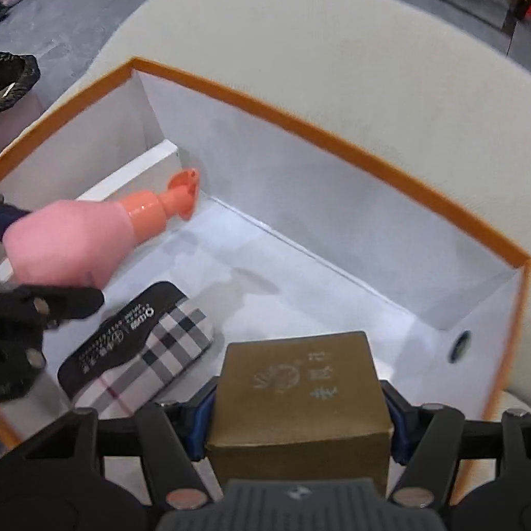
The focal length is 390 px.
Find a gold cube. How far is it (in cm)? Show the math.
Position in the image: (302, 392)
Endpoints: (213, 407), (388, 412)
Apparent size = √((388 - 213)² + (412 - 407)²) = 175 px
Actual size ≈ 5.1 cm
Distance from the camera = focal length × actual size / apparent size = 390 × 5.1 / 175 = 11.4 cm
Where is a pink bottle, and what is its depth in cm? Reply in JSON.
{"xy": [70, 248], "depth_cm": 13.7}
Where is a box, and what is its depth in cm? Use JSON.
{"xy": [357, 153], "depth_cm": 19.6}
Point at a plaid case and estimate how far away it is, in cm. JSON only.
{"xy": [153, 356], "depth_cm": 21.3}
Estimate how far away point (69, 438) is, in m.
0.075
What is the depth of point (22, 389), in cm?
9.7
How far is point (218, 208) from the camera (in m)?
0.289
